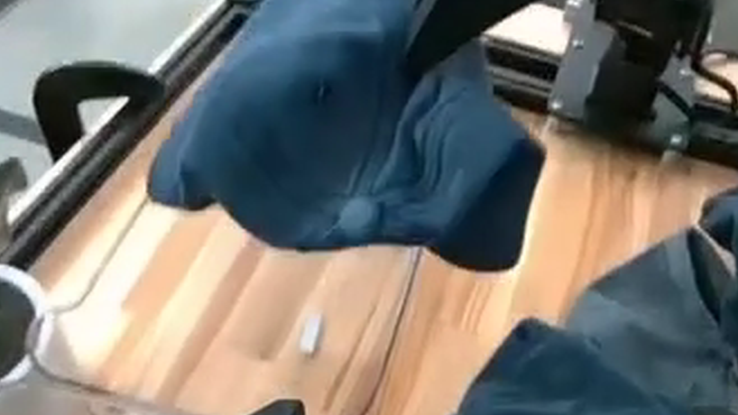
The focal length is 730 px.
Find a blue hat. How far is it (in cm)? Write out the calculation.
Position in the image: (346, 155)
Edge pixels: (214, 68), (542, 153)
Size in pixels = √((542 - 214)² + (153 - 68)²) = 339 px
Actual size ≈ 14.7 cm
Depth = focal length · actual size / size in pixels = 730 · 14.7 / 339 = 31.7 cm
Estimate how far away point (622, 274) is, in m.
0.549
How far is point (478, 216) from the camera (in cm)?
30.4
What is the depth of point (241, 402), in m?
0.461
